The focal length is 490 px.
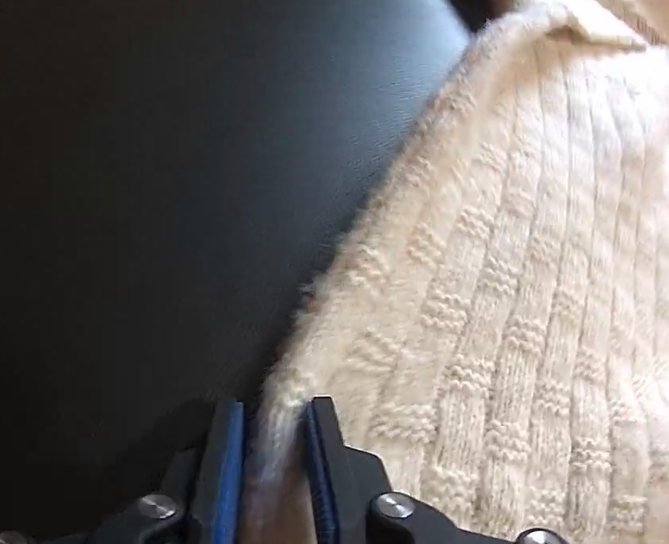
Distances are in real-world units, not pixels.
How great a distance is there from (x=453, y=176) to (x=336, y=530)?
0.13m

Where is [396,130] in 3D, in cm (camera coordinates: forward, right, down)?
(19.4, 2.7, -5.8)

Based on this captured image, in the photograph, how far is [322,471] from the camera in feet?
0.29

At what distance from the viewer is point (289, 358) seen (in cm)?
12.7

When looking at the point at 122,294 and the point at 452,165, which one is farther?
the point at 452,165

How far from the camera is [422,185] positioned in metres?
0.16

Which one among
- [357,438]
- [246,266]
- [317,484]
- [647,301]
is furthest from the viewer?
[647,301]

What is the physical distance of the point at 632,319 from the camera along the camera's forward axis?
16.4cm

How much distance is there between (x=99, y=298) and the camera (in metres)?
0.13

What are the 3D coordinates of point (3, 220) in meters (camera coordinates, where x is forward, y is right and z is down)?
(0.129, -0.105, -0.017)

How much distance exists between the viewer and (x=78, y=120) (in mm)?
155

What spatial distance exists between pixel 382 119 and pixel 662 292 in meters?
0.14

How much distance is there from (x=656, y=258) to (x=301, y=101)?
0.565ft

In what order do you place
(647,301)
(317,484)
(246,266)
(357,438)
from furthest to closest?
(647,301)
(246,266)
(357,438)
(317,484)

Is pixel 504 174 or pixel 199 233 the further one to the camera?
pixel 504 174

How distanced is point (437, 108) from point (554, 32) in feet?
0.55

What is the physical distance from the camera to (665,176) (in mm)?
224

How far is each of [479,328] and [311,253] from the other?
58mm

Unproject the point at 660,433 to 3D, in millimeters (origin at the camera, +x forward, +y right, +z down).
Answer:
(136, 116, 55)

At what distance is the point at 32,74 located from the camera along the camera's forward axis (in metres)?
0.16

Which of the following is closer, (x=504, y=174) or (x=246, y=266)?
(x=246, y=266)

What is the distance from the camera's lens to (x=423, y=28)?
0.24 m

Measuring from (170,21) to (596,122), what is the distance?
0.22 metres
